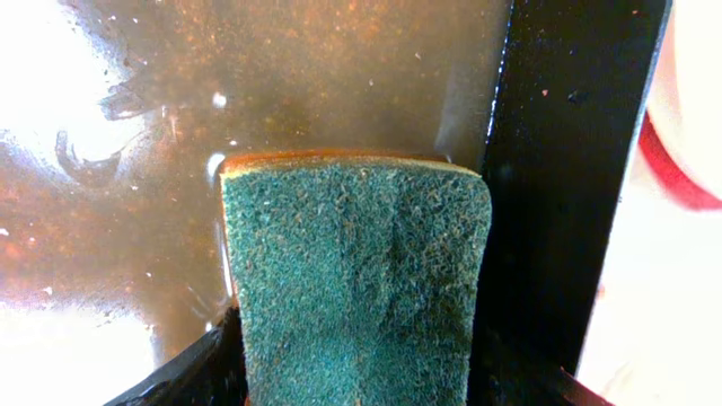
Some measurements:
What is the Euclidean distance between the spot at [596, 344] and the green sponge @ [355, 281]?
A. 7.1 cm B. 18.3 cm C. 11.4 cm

C

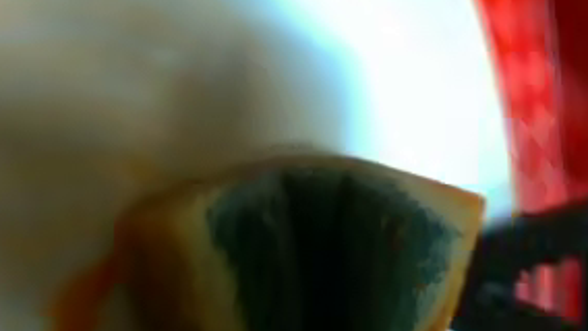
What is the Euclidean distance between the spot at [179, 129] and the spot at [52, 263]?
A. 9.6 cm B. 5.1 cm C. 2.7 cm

C

